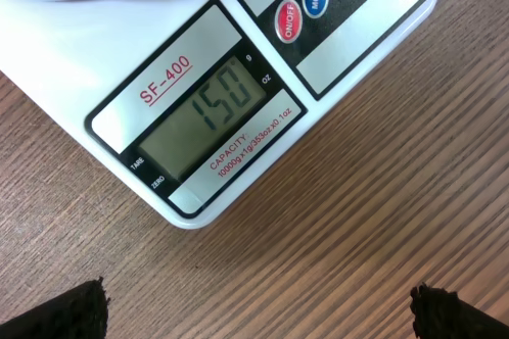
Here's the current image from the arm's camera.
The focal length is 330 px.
Estimate the straight-line distance from the gripper tips to the display. Report lengths in centimetres.
Answer:
7.4 centimeters
Estimate the straight-line distance from the gripper tips to the scale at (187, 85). Report lengths in centimetres.
Answer:
8.3 centimeters
